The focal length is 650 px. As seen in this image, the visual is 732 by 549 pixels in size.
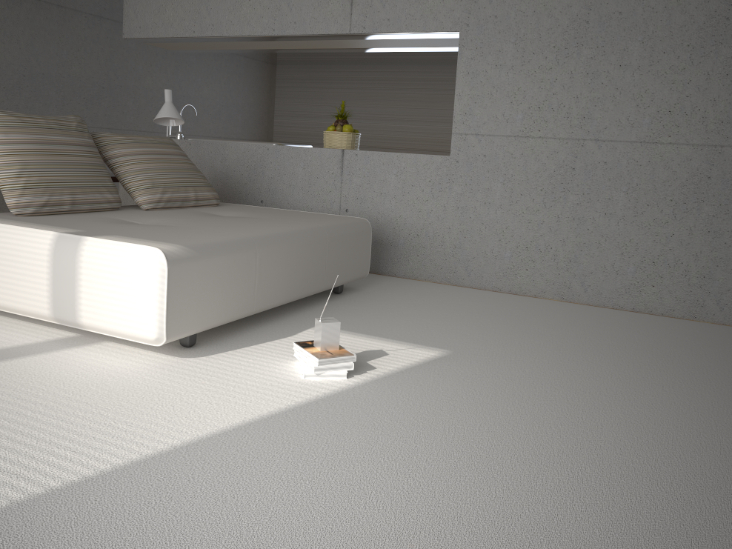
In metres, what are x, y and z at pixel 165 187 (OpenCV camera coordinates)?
(-1.37, -0.60, 4.46)

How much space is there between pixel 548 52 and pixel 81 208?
3.34m

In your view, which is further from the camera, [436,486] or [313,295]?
[313,295]

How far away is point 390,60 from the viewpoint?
943 cm

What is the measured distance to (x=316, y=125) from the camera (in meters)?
10.1

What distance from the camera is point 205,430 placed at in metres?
2.31

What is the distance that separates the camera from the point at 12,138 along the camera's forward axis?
12.1 ft

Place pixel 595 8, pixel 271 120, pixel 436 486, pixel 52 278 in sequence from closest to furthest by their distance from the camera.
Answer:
pixel 436 486 → pixel 52 278 → pixel 595 8 → pixel 271 120

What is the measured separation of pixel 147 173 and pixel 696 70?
3742mm

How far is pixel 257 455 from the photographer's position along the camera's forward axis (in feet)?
7.08

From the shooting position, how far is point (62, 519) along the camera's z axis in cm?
174

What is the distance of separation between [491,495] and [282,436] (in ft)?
2.41

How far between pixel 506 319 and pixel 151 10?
4.50 m

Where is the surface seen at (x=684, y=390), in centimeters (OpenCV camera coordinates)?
(146, 53, 305)

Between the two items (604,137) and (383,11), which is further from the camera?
(383,11)

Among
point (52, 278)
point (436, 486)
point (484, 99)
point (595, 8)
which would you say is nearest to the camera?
point (436, 486)

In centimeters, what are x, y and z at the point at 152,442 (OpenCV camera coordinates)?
(-70, 55, 220)

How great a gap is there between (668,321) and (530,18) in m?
2.34

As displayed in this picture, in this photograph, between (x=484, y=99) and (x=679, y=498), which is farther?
(x=484, y=99)

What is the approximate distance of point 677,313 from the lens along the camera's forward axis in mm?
4527

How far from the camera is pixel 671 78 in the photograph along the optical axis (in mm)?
4317

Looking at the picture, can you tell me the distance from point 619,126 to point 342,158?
2.19m

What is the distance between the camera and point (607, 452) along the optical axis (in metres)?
2.34
